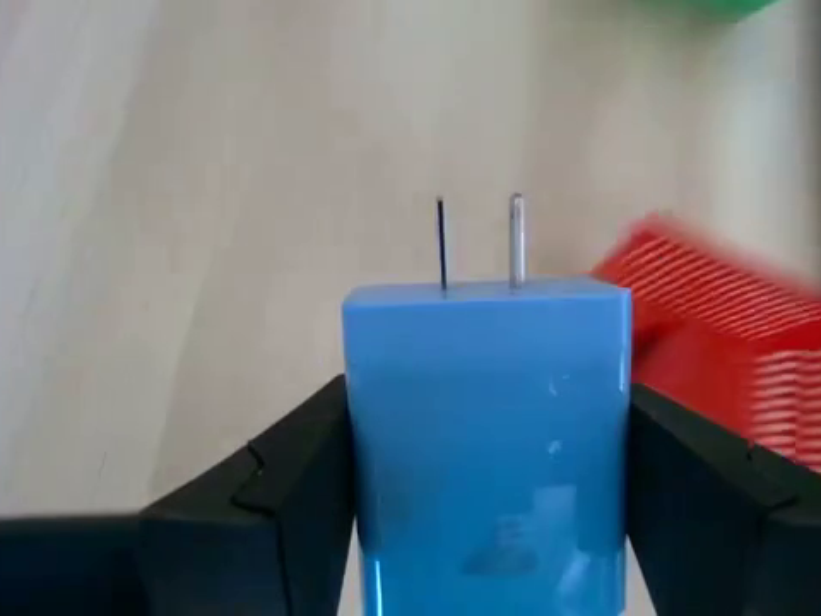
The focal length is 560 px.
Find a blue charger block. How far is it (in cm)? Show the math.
Location: (486, 361)
Opposite edges: (356, 447), (623, 447)
Apparent span = 623 − 356 = 267 px
Real span ≈ 4.2 cm
Distance from the camera = focal length × real span ÷ apparent span = 560 × 4.2 ÷ 267 = 8.8 cm
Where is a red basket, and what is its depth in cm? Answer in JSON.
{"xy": [753, 344], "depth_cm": 32.7}
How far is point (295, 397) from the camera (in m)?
0.241
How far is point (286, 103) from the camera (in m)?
0.267
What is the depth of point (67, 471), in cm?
20.7
